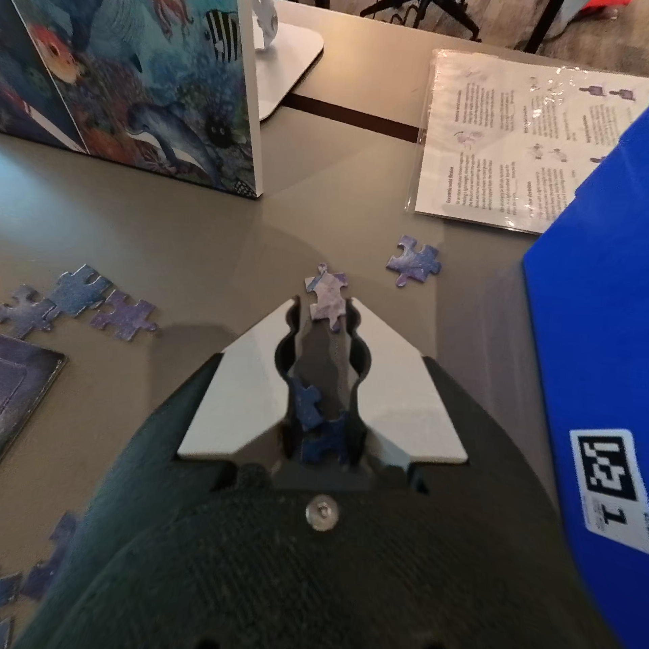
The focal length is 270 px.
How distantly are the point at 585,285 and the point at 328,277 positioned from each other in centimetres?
13.4

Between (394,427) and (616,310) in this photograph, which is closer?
(394,427)

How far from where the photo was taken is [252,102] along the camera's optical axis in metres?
0.164

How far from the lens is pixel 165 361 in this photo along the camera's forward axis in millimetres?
163

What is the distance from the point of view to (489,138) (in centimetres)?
23.1

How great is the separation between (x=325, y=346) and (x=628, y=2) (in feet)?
9.707

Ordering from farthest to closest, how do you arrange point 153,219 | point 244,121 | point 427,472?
point 153,219 → point 244,121 → point 427,472

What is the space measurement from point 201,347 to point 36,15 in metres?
0.221

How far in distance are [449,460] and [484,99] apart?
32.6 cm

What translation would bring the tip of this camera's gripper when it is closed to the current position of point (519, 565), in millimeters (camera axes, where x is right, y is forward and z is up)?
(31, -109, -53)

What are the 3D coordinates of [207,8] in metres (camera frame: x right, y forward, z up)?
(-0.058, 0.136, 0.158)

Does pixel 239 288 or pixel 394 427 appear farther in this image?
pixel 239 288

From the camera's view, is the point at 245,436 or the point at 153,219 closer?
the point at 245,436

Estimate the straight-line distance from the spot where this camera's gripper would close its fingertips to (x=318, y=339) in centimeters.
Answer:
2.8

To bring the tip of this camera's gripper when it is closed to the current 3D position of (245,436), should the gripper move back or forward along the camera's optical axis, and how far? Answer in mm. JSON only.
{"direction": "back", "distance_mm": 86}

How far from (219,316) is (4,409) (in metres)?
0.125

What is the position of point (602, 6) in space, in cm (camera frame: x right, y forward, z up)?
(167.6, 164.4, 191.9)

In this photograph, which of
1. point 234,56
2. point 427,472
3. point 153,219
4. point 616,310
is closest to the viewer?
point 427,472

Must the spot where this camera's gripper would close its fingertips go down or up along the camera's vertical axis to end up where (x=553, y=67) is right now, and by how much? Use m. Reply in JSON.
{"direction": "up", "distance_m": 0.241}

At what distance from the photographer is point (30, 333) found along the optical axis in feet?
0.557

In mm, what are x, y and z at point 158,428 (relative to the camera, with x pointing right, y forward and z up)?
(-42, 69, -26)

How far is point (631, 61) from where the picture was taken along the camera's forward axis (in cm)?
148.9

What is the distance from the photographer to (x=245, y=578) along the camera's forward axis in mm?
42

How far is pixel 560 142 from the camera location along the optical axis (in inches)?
9.00

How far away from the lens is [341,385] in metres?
0.157

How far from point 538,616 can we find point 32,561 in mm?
201

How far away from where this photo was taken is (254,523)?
0.048 meters
